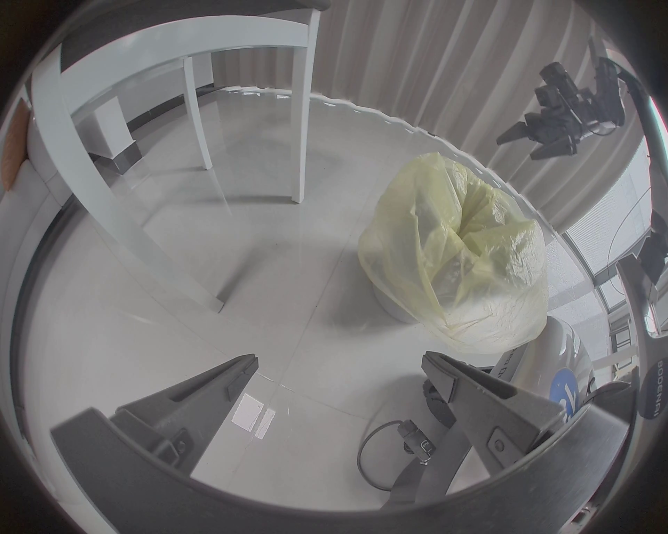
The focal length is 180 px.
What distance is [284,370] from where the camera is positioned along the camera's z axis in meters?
0.293

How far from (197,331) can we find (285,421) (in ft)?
0.773

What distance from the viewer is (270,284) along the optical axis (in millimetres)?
364

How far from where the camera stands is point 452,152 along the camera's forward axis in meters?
0.979

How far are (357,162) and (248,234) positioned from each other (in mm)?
503

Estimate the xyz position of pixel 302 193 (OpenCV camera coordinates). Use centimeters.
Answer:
(-8.3, -19.6, 44.9)

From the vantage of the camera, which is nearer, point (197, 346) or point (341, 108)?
point (197, 346)

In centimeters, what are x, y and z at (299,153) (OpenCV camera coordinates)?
(-7.5, -24.3, 34.0)

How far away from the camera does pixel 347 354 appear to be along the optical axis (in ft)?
1.074

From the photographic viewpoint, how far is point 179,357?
258 mm

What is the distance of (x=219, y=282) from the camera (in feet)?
1.124

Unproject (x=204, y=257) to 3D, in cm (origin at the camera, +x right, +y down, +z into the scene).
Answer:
(-30.1, -2.5, 36.0)

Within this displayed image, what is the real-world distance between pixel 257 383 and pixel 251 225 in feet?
1.153

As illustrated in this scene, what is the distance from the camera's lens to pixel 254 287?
35.4 centimetres

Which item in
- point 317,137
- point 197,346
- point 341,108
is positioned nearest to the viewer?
point 197,346

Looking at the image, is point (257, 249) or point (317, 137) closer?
point (257, 249)

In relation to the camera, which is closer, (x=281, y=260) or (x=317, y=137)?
(x=281, y=260)

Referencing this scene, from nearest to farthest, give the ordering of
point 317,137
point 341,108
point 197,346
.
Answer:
point 197,346 → point 317,137 → point 341,108

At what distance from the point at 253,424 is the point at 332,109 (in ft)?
4.891

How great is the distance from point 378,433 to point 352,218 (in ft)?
1.650

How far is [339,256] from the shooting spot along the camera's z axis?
42.3 cm

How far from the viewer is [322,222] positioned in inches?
18.16

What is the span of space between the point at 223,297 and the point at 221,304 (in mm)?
47
